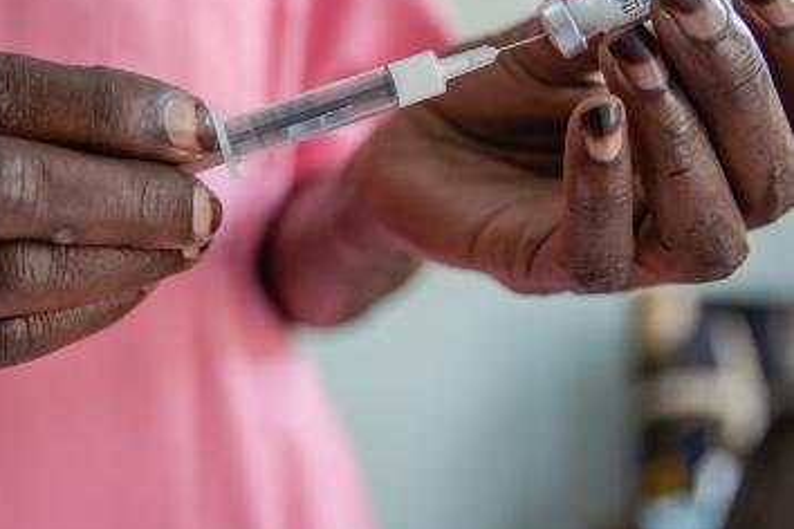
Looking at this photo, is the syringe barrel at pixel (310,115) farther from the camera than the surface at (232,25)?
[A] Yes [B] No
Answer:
B
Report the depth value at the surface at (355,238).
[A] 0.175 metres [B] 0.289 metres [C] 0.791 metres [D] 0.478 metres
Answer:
D
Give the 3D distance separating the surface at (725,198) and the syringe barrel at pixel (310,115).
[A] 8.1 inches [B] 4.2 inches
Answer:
B
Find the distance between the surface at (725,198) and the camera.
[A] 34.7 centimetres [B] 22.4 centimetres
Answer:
A
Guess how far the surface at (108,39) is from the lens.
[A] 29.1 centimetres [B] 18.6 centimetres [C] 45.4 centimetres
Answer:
C
